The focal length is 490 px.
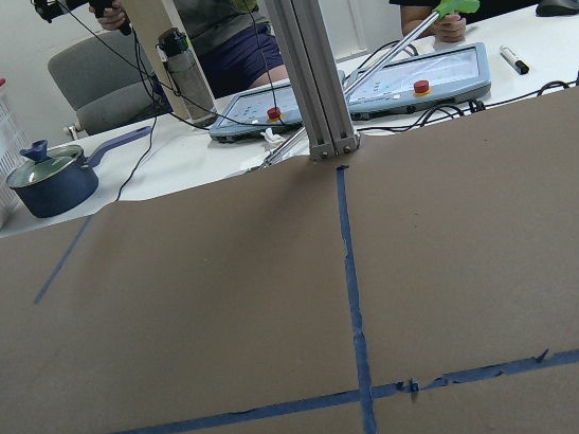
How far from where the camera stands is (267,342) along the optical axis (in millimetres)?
447

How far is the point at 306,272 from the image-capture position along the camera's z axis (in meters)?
0.507

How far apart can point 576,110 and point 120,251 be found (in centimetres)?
60.9

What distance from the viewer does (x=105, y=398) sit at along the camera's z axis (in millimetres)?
458

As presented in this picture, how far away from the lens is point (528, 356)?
353 millimetres

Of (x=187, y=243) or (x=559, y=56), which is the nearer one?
(x=187, y=243)

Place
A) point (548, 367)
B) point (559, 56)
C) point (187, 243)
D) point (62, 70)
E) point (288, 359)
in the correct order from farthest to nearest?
point (62, 70) > point (559, 56) > point (187, 243) > point (288, 359) > point (548, 367)

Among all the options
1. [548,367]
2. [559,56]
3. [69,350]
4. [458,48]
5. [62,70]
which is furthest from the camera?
[62,70]

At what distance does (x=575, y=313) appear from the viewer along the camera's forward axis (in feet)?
1.208

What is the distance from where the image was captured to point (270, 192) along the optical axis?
2.173 feet

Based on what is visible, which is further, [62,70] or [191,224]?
[62,70]

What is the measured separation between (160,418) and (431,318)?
0.242m

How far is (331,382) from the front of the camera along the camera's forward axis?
39.1cm

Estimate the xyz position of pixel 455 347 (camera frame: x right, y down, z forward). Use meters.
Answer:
(0.129, 0.102, 0.379)

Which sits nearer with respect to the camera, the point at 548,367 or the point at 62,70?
the point at 548,367

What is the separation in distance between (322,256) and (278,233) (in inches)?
3.12

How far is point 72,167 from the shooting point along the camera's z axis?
1067 millimetres

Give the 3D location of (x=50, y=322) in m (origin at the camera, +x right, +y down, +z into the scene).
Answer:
(-0.278, 0.123, 0.583)

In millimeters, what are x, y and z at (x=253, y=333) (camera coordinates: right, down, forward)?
(-33, 109, 461)

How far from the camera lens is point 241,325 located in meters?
0.475

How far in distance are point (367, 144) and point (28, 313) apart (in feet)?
1.593

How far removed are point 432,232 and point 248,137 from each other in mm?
657

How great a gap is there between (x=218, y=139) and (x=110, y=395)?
0.730 m
